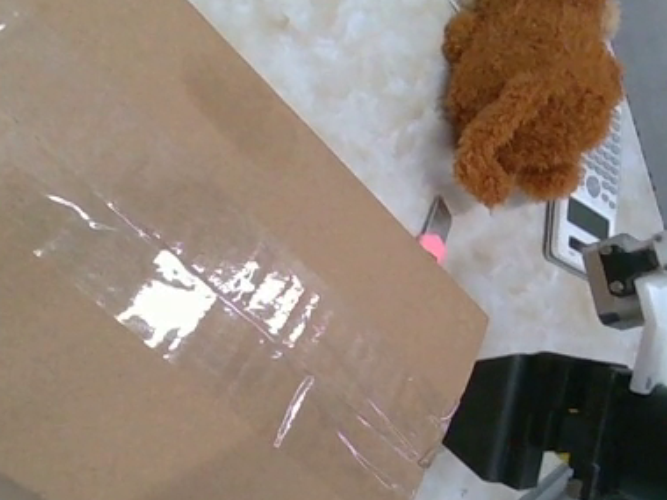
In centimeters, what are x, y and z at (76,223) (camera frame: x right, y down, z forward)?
(-6.3, -0.6, 16.7)

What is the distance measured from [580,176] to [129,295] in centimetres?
42.0

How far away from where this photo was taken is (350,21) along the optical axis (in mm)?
474

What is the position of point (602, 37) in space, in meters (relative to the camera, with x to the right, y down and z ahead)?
(0.186, -0.146, 0.497)

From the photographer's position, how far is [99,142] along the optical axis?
17.5 centimetres

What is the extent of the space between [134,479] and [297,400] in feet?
0.171

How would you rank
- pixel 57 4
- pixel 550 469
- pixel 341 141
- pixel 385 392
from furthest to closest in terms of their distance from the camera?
pixel 550 469 > pixel 341 141 > pixel 385 392 > pixel 57 4

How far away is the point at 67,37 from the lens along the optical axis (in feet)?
0.577

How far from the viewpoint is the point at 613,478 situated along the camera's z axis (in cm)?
30.0

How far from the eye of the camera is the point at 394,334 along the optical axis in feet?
0.735

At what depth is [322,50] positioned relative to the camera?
454 millimetres

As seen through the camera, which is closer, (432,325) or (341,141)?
(432,325)

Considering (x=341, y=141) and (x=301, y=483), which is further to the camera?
(x=341, y=141)

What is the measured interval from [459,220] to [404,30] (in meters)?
0.140

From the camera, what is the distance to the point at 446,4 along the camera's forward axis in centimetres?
54.0

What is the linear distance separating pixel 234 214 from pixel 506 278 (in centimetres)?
36.9

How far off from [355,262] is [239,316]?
0.154 ft

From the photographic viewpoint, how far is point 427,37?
52.0cm

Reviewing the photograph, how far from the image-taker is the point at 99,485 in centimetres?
15.8

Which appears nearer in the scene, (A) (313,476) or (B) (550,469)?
(A) (313,476)

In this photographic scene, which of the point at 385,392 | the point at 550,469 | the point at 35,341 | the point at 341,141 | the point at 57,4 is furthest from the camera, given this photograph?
the point at 550,469

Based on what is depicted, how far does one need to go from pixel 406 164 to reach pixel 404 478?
0.299 metres

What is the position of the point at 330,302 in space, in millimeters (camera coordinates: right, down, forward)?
(-1, 16, 210)
